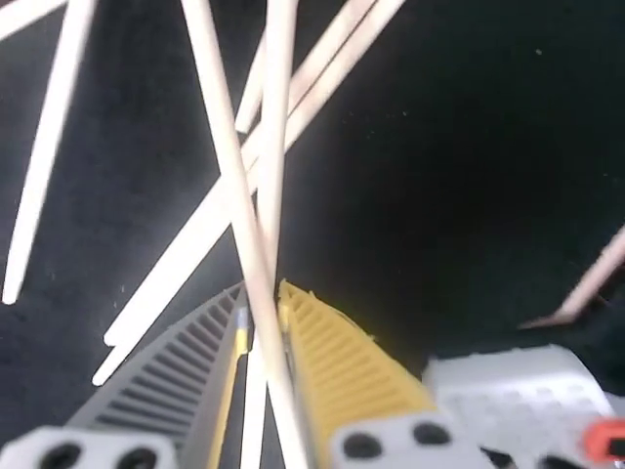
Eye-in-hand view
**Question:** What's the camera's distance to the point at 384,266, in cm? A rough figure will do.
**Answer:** Looks like 16 centimeters.

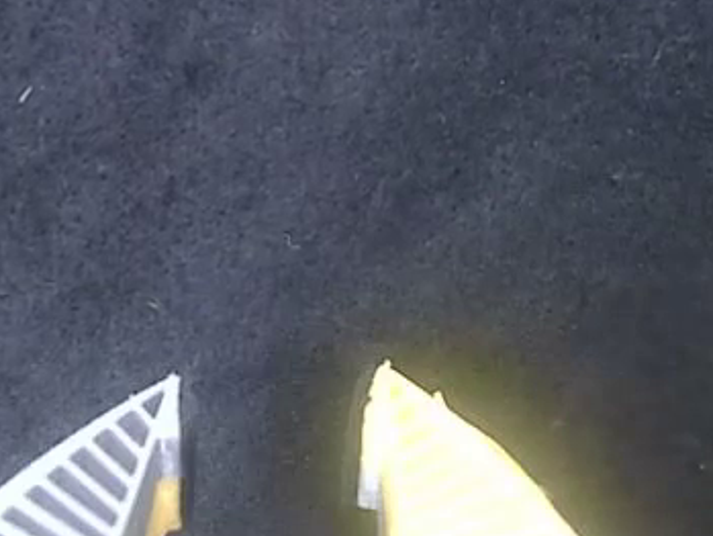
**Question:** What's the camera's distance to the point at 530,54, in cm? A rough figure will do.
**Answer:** Looks like 16 centimeters.

